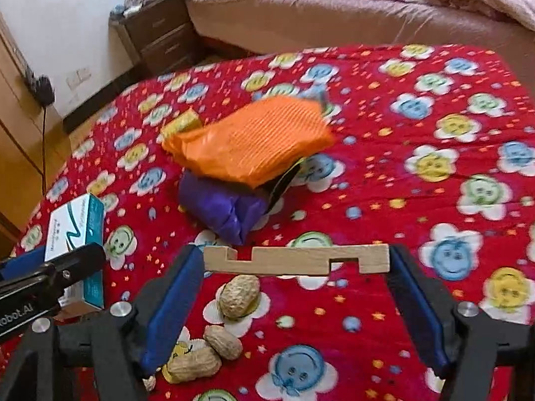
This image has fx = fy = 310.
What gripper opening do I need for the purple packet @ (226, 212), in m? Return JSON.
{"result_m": 0.033}

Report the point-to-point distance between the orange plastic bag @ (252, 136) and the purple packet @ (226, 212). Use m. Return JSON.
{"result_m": 0.053}

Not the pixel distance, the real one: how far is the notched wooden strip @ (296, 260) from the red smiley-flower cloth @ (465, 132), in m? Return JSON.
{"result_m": 0.189}

